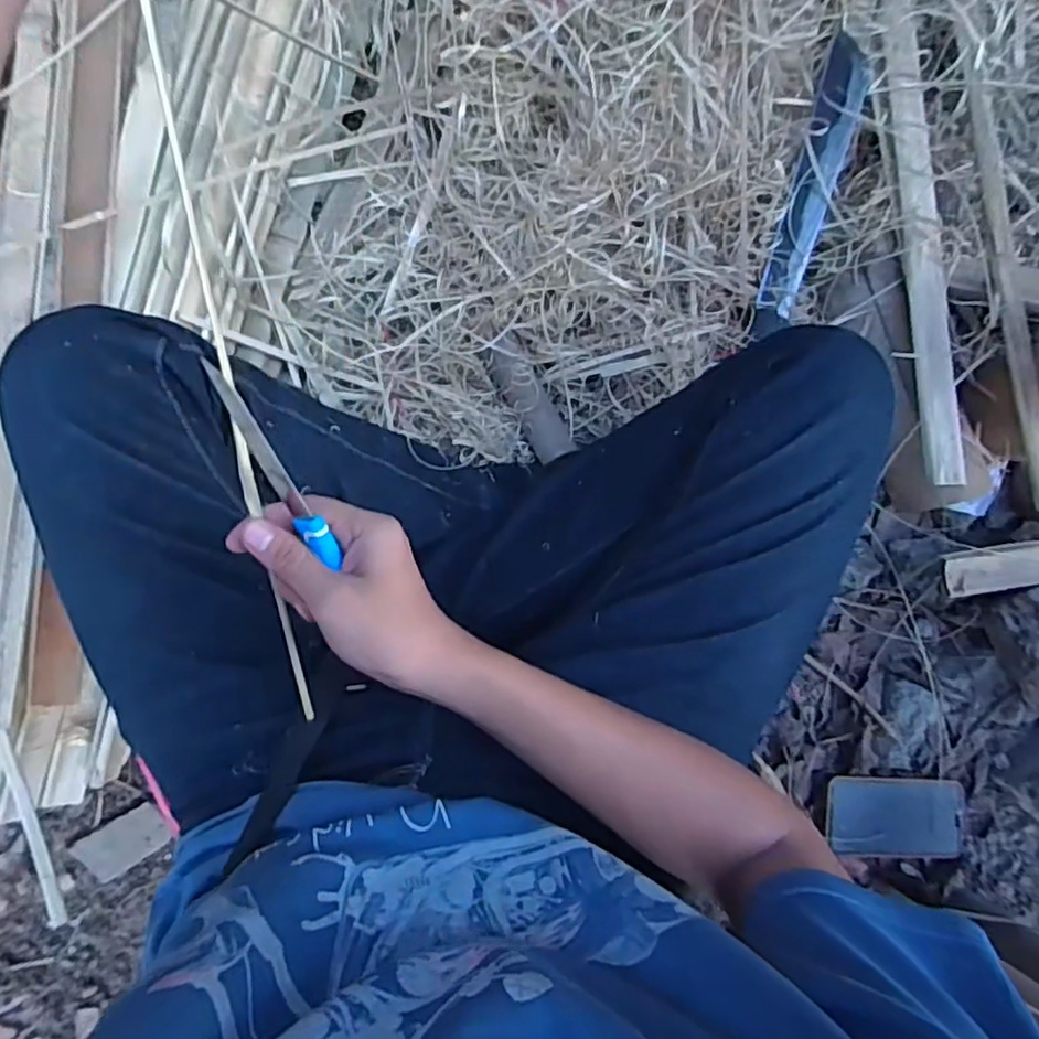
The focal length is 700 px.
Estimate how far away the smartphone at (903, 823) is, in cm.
71.5
